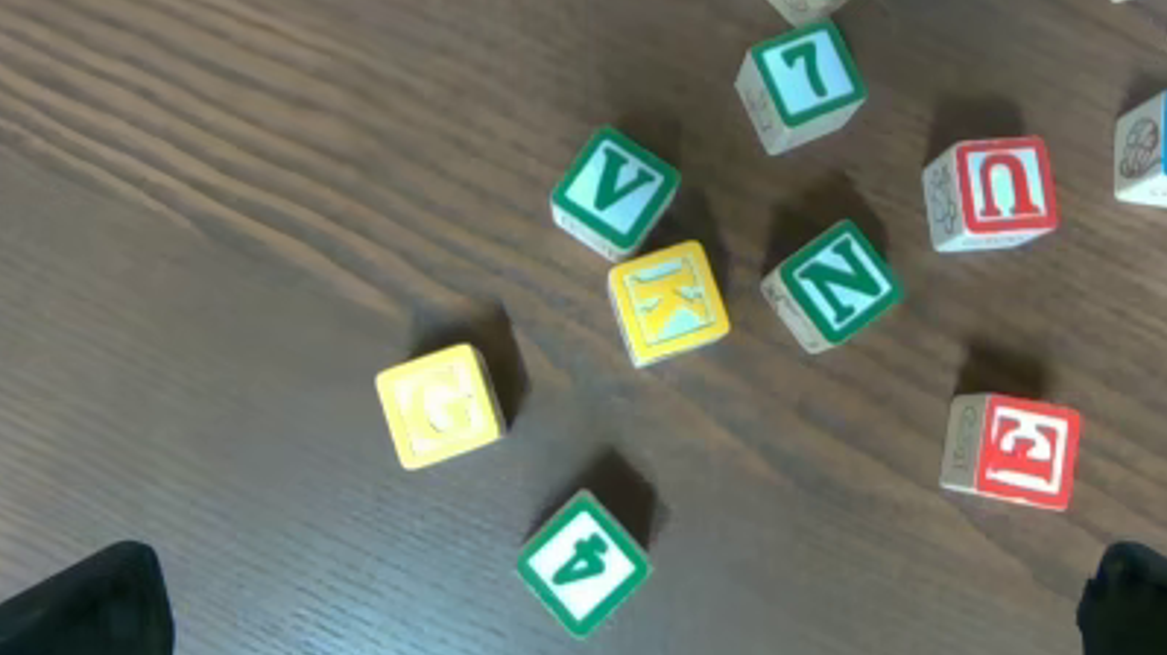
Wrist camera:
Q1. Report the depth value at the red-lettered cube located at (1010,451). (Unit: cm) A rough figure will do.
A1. Around 28 cm.

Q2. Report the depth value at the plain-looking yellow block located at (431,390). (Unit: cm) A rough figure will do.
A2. Around 28 cm.

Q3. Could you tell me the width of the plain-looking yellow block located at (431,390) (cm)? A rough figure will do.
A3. Around 3 cm.

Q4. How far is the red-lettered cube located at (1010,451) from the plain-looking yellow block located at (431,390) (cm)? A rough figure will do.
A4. Around 17 cm.

